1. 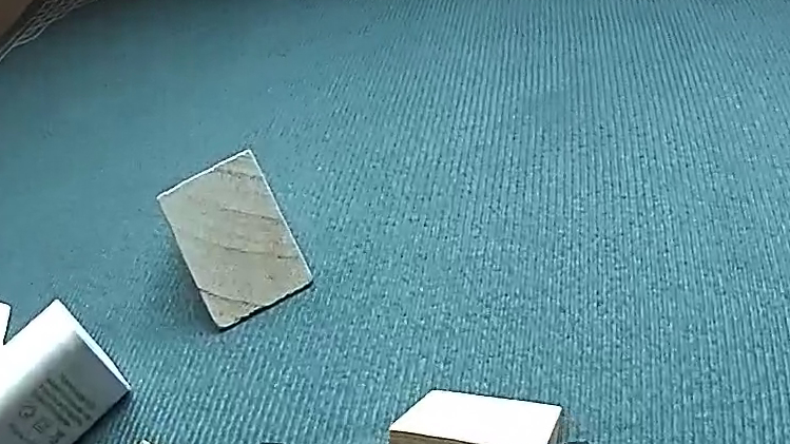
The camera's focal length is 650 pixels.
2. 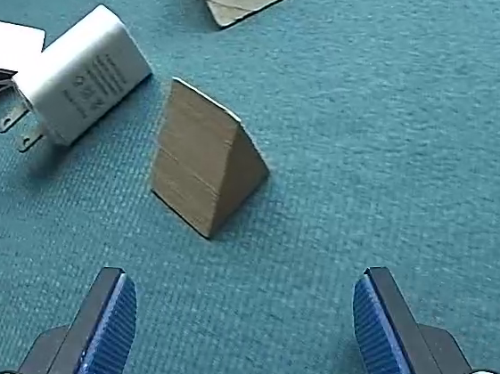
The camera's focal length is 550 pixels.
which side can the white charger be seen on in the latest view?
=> left
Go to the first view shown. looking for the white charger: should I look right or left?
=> left
